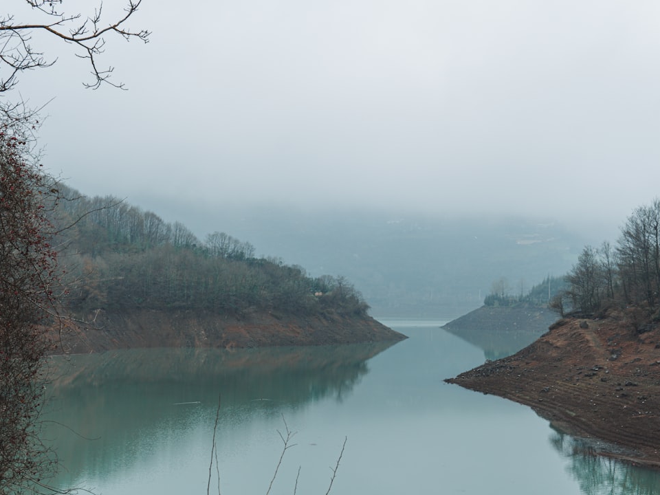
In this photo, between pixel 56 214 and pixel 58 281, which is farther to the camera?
pixel 56 214

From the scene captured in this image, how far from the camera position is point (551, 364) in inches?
1553

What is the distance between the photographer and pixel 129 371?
4688 cm

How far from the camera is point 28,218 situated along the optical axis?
155 inches

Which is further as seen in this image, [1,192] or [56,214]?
[56,214]

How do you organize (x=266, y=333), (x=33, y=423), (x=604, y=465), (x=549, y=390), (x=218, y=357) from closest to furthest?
(x=33, y=423) < (x=604, y=465) < (x=549, y=390) < (x=218, y=357) < (x=266, y=333)

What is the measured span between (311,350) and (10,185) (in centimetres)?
7300

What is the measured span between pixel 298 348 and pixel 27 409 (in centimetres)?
7355

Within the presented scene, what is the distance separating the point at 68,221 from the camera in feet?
150

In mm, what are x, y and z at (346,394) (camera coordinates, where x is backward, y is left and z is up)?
(-39266, -1183, -10438)

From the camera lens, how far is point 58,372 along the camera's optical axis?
4496 centimetres

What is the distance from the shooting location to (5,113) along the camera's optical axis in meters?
3.81

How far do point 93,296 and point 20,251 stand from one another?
67452mm

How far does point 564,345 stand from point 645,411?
16.4 meters

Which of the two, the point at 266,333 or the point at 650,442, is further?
the point at 266,333

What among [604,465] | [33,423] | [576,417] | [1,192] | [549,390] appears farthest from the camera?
[549,390]

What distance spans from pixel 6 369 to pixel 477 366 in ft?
177

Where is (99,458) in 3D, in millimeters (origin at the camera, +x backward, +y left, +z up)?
(-19729, 8348, -7648)

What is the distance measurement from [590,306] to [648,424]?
3233cm

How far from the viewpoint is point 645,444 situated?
22.0 meters

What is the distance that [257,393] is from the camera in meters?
38.0

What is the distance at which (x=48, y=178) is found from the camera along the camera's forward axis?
4553 millimetres

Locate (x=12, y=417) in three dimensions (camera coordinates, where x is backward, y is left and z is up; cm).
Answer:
(-385, 225, -121)
